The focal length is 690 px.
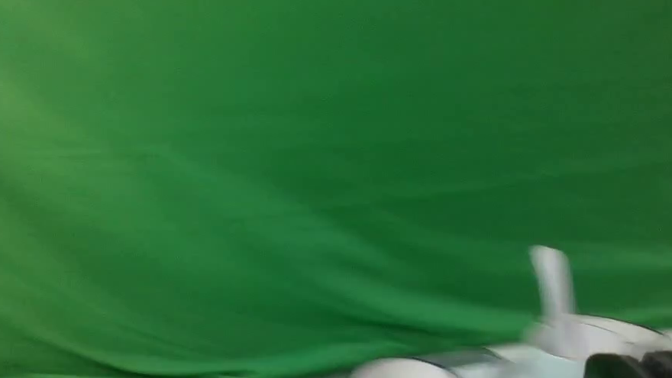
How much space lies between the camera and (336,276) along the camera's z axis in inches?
25.85

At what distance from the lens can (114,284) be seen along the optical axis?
61.0 cm

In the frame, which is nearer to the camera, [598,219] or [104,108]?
[104,108]

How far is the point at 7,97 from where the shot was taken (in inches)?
22.74

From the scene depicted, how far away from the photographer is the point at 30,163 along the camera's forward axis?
22.98 inches

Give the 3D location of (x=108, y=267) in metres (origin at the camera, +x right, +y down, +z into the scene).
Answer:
(-0.197, 0.069, 0.607)

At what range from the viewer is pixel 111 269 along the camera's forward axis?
1.994ft

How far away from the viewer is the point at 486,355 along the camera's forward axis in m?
0.69

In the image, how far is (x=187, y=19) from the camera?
1.971 feet

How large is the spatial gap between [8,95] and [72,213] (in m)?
0.11

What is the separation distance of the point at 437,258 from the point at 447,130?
0.423ft

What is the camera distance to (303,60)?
631mm

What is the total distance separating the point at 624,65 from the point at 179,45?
1.502 ft

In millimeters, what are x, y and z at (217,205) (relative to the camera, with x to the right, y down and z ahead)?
(-106, 15, 624)

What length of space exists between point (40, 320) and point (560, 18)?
0.56 m

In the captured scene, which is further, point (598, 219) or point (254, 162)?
point (598, 219)

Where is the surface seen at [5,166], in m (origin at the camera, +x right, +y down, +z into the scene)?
(-0.267, -0.018, 0.579)

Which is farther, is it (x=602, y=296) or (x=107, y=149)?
(x=602, y=296)

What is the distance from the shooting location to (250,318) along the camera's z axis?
2.103 feet

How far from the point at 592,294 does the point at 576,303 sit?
0.073 ft

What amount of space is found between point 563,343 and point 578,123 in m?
0.29
